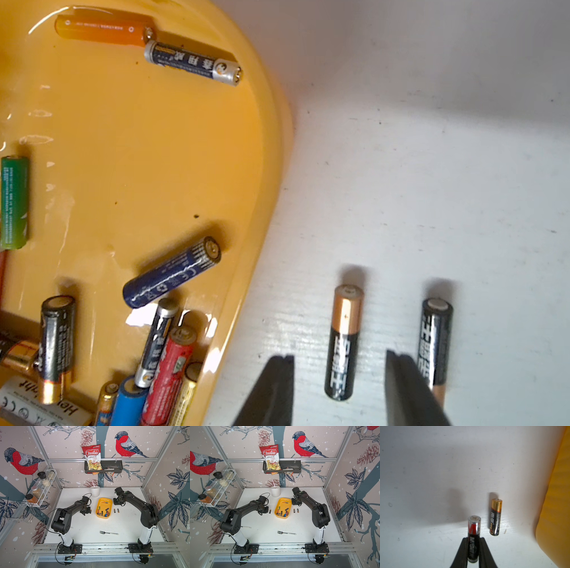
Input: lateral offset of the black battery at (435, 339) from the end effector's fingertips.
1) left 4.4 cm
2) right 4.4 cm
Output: 2
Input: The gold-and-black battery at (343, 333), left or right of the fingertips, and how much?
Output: right 0.4 cm
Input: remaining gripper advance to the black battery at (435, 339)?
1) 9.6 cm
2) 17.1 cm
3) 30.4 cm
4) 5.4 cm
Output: 4
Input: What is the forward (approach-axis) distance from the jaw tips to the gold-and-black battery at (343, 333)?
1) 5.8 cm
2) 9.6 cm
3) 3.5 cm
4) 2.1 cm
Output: 1
